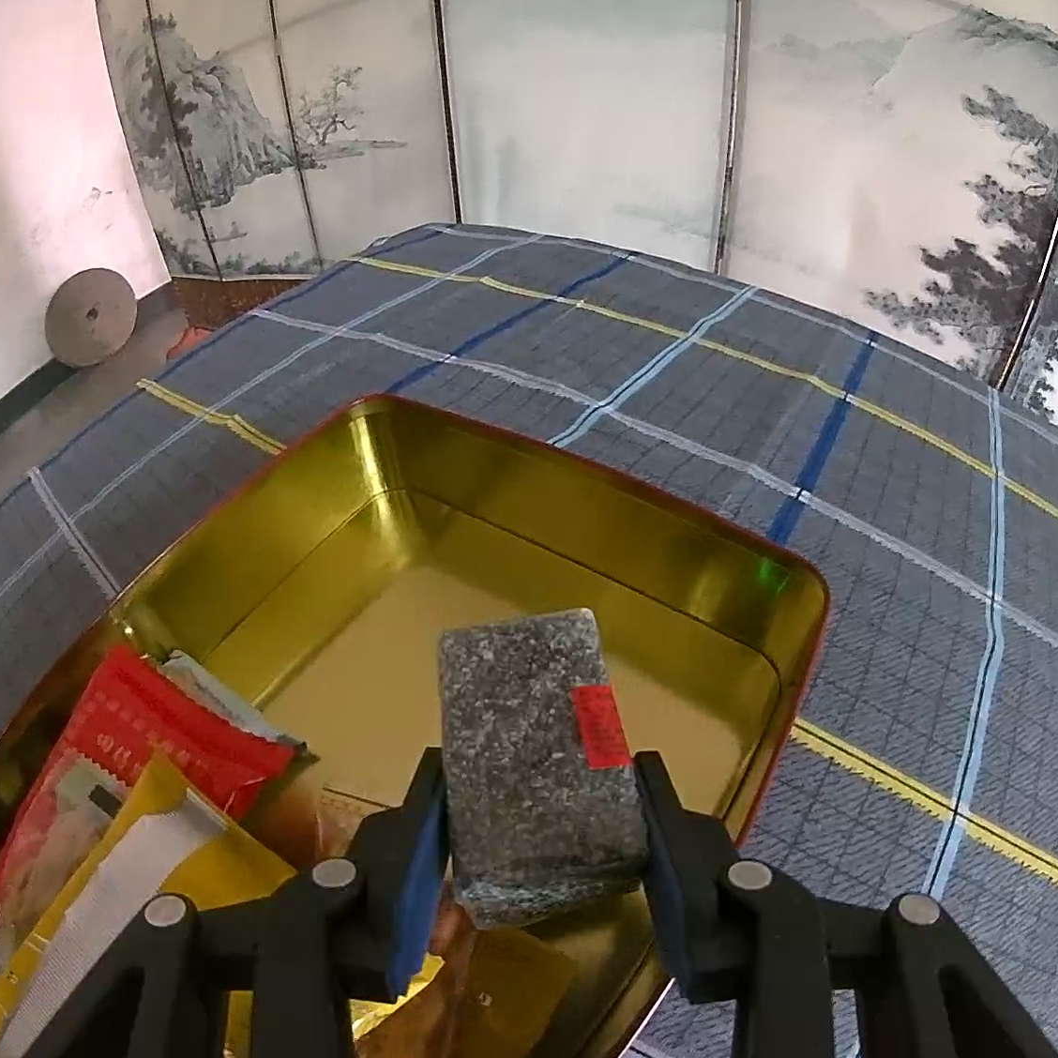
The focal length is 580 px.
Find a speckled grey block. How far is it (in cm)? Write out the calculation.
Position in the image: (536, 761)
Edges: (445, 781), (630, 755)
Size in the image = √((630 − 445)² + (781 − 755)²) = 187 px
Actual size ≈ 3.4 cm
Distance from the camera = focal length × actual size ÷ size in the image = 580 × 3.4 ÷ 187 = 10.5 cm
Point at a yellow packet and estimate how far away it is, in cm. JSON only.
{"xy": [110, 864], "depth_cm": 7.5}
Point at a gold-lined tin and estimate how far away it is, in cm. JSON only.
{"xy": [748, 581], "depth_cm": 16.1}
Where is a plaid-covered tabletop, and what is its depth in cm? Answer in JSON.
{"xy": [973, 543], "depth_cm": 21.5}
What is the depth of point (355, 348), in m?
0.32
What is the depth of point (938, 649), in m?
0.18
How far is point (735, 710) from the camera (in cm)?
17.1
